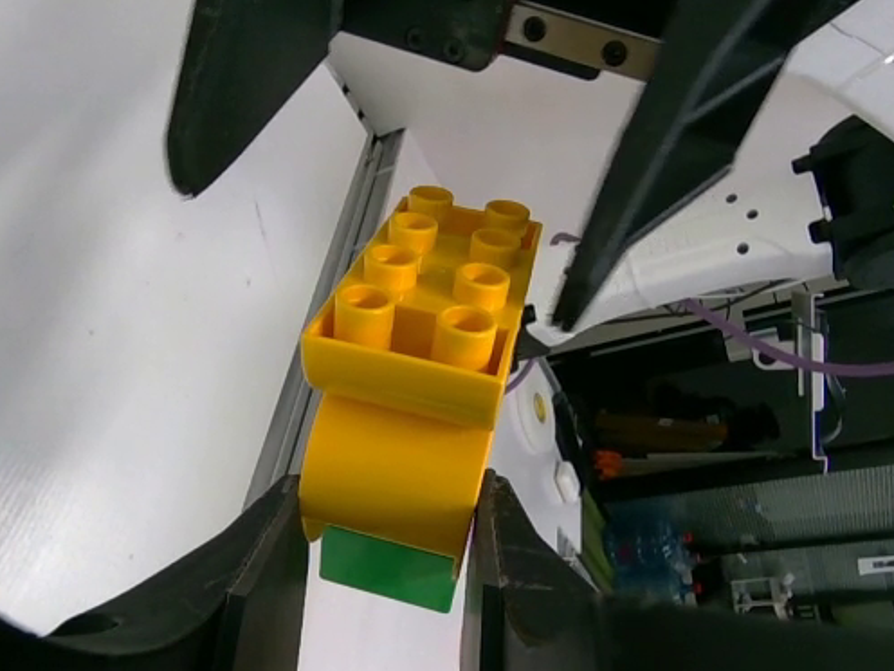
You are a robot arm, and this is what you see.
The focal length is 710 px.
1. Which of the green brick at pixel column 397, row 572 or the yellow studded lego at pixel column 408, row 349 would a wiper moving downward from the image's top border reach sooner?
The yellow studded lego.
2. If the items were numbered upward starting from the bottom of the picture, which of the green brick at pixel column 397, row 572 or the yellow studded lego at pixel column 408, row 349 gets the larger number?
The yellow studded lego.
